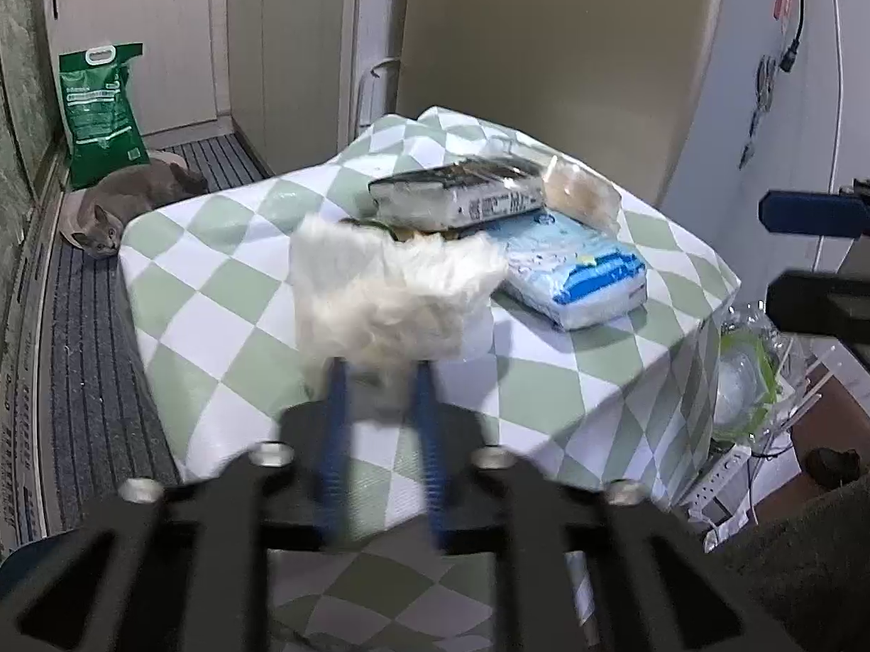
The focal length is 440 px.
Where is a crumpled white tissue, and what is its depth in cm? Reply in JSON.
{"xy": [384, 296], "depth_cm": 11.7}
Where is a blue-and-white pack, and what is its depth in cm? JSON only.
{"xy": [568, 267], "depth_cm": 15.3}
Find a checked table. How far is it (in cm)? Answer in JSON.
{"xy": [213, 304], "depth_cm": 15.8}
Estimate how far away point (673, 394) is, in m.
0.157
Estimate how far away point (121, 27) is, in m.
1.007
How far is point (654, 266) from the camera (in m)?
0.191
